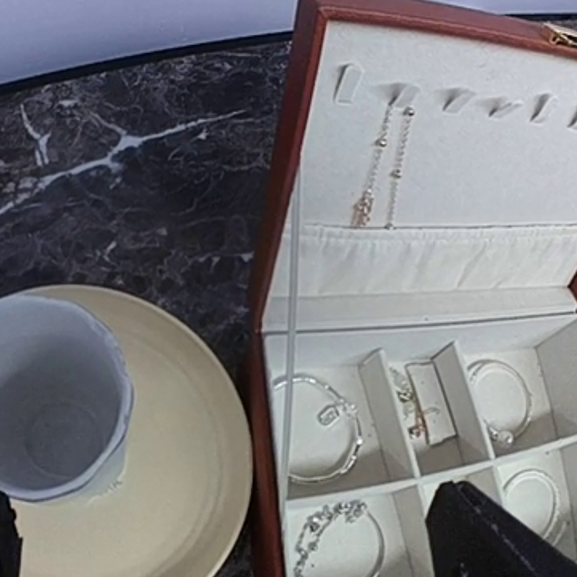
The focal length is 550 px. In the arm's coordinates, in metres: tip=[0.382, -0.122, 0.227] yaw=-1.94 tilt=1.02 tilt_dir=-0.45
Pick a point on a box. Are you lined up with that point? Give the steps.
Box: pixel (537, 149)
Going straight down, the gripper lands at: (174, 546)
Offset right in the image ≈ 0.167 m
Offset up in the image ≈ 0.161 m
Image right, in the arm's axes = (cos(yaw), sin(yaw)) = (cos(-1.94), sin(-1.94)) = (-0.361, -0.933)
Image up, in the arm's axes = (-sin(yaw), cos(yaw)) = (0.933, -0.361)
Move = offset right × image right + offset up × image up = 0.167 × (-0.361, -0.933) + 0.161 × (0.933, -0.361) = (0.090, -0.214) m
Target = tip + move = (0.382, -0.122) + (0.090, -0.214) = (0.472, -0.336) m
Length of the move = √(0.090² + (-0.214)²) = 0.232 m
Lined up (within 0.02 m)? 0.232 ≥ 0.02, so no
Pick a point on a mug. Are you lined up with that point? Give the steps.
Mug: pixel (29, 382)
Going straight down, the gripper lands at: (174, 546)
Offset right in the image ≈ -0.077 m
Offset up in the image ≈ 0.076 m
Image right, in the arm's axes = (cos(yaw), sin(yaw)) = (cos(-1.94), sin(-1.94)) = (-0.361, -0.933)
Image up, in the arm's axes = (-sin(yaw), cos(yaw)) = (0.933, -0.361)
Move = offset right × image right + offset up × image up = -0.077 × (-0.361, -0.933) + 0.076 × (0.933, -0.361) = (0.099, 0.044) m
Target = tip + move = (0.382, -0.122) + (0.099, 0.044) = (0.481, -0.078) m
Length of the move = √(0.099² + 0.044²) = 0.108 m
Lined up (within 0.02 m)? 0.108 ≥ 0.02, so no
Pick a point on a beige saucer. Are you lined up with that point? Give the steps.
Beige saucer: pixel (136, 549)
Going straight down, the gripper lands at: (174, 546)
Offset right in the image ≈ -0.021 m
Offset up in the image ≈ -0.002 m
Image right, in the arm's axes = (cos(yaw), sin(yaw)) = (cos(-1.94), sin(-1.94)) = (-0.361, -0.933)
Image up, in the arm's axes = (-sin(yaw), cos(yaw)) = (0.933, -0.361)
Move = offset right × image right + offset up × image up = -0.021 × (-0.361, -0.933) + (-0.002) × (0.933, -0.361) = (0.006, 0.020) m
Target = tip + move = (0.382, -0.122) + (0.006, 0.020) = (0.388, -0.102) m
Length of the move = √(0.006² + 0.020²) = 0.021 m
Lined up (within 0.02 m)? 0.021 ≥ 0.02, so no
